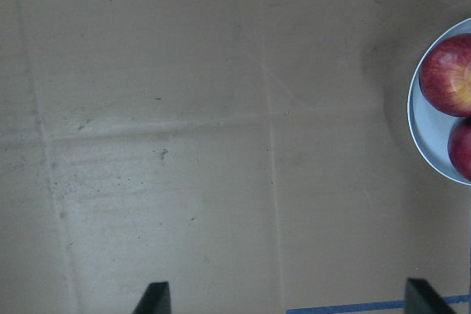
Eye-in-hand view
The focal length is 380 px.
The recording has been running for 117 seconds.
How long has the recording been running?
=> 117 seconds
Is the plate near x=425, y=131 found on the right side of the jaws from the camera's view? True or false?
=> true
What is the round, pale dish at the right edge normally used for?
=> It is normally used for holding or serving food.
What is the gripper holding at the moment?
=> Nothing that can be seen
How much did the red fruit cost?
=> Can't tell from the photo
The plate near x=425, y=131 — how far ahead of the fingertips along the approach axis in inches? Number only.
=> 10.6
